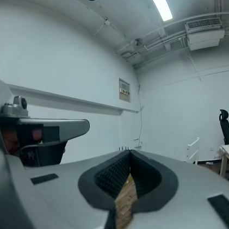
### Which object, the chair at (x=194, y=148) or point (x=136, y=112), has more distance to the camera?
point (x=136, y=112)

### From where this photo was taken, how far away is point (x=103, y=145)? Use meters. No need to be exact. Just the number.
1.48

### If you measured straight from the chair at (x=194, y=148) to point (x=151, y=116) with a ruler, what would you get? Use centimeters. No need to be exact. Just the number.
154

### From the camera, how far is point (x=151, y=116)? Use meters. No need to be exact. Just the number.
2.01

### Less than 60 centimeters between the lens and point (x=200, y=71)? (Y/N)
N.

